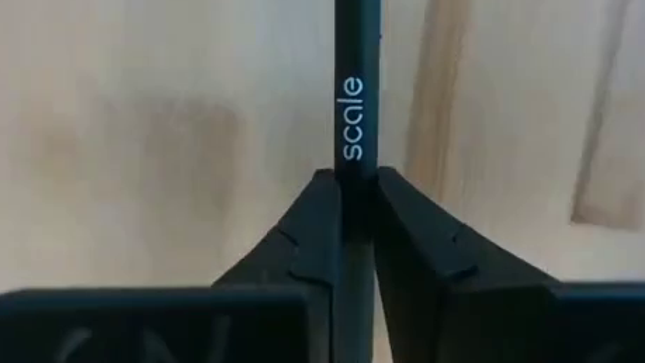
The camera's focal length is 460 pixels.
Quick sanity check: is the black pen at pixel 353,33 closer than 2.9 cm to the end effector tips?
No
